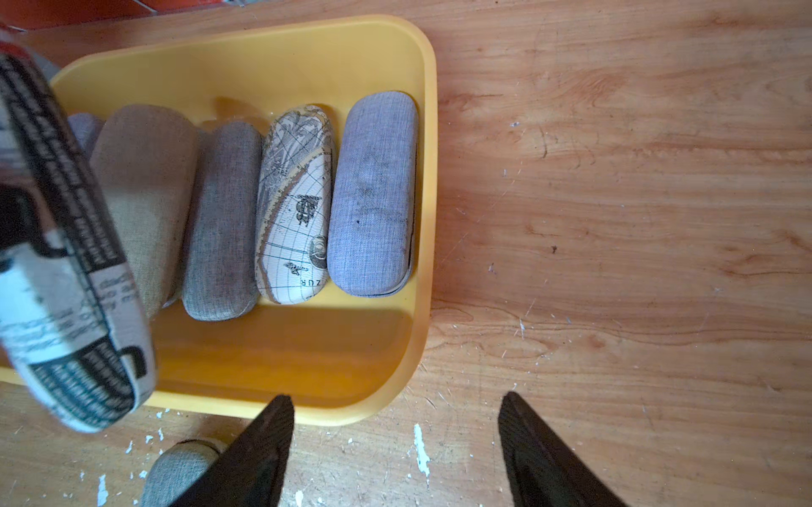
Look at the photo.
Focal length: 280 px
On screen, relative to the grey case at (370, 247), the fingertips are lower.
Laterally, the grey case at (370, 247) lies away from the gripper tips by 2 centimeters left.
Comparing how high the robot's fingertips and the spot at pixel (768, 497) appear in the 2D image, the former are higher.
